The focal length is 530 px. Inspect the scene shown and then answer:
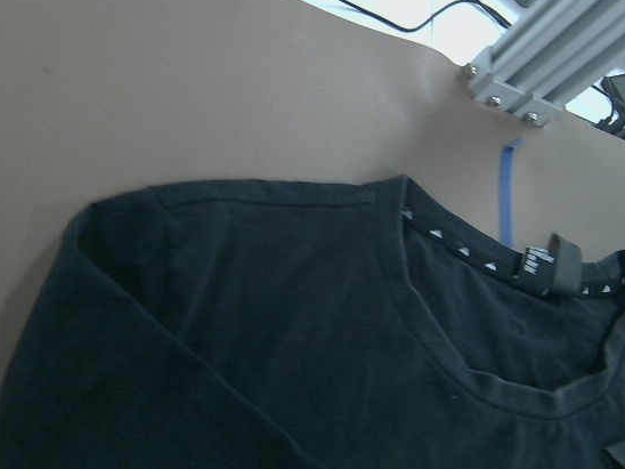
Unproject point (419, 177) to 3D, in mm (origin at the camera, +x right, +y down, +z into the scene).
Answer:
(66, -35, 326)

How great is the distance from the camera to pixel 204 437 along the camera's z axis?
0.687 ft

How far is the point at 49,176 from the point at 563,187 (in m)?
0.328

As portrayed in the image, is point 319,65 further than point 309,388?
Yes

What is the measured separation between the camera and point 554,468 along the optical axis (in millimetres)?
279

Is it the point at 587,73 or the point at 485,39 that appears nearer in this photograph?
the point at 587,73

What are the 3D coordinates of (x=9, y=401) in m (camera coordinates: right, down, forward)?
(-0.110, 0.061, 0.193)

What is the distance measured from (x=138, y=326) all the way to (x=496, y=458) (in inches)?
7.39

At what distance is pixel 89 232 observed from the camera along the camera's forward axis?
23.1 cm

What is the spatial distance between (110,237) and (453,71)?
259 mm

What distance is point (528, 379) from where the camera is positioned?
29.6 cm

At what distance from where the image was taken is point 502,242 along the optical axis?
1.095ft

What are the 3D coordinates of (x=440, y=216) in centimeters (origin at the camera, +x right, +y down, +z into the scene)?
(7.6, -1.1, 31.4)

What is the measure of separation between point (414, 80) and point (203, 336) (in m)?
0.225

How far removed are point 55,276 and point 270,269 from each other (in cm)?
9.4

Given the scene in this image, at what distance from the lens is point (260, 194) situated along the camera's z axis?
0.890 ft

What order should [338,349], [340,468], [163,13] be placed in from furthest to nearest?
[163,13] > [338,349] > [340,468]

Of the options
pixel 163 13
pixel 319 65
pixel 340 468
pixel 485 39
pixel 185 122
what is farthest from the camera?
pixel 485 39

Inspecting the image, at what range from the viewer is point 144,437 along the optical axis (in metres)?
0.200

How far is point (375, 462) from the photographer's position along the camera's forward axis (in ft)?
0.794

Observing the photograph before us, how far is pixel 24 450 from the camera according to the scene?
0.188 meters

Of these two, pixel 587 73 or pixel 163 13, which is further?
pixel 587 73

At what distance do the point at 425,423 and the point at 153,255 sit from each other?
15.3 cm
